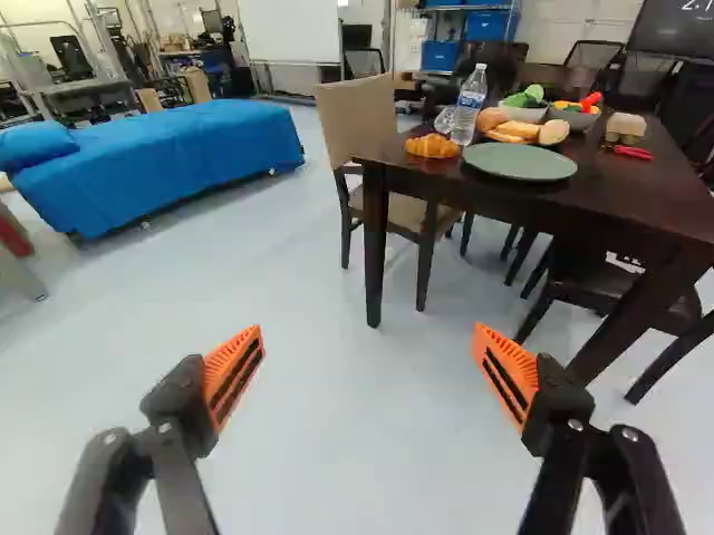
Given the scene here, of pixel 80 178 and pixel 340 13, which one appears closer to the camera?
pixel 80 178

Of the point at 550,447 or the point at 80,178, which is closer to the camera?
the point at 550,447

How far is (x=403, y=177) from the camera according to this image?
25.98 inches

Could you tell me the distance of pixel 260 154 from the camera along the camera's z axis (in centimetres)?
210.2

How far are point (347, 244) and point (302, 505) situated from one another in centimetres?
100.1

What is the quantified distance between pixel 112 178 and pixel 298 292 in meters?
1.30

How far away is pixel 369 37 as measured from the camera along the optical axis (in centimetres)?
384.2

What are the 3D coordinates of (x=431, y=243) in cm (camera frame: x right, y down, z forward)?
(23.6, -12.3, 97.8)

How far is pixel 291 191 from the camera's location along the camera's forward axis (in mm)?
2179

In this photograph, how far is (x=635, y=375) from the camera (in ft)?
3.23

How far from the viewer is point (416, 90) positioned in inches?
146.96

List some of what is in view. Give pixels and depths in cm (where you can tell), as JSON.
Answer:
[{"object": "blue cover", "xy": [167, 151], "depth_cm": 163.4}, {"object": "green plate", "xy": [518, 162], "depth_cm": 65.6}, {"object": "worktop", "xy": [626, 183], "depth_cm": 56.7}, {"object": "water bottle", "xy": [469, 106]}, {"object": "floor", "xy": [336, 279], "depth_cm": 138.4}, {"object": "beige chair", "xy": [359, 125], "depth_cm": 106.4}]

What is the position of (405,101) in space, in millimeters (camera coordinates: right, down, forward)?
(590, -2675, 4048)

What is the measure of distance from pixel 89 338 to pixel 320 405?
108.3 cm

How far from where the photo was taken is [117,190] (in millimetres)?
1544

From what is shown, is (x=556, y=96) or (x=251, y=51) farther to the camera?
(x=251, y=51)

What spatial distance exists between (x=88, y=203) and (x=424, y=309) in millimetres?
1942

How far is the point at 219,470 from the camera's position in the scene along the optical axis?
78.2cm
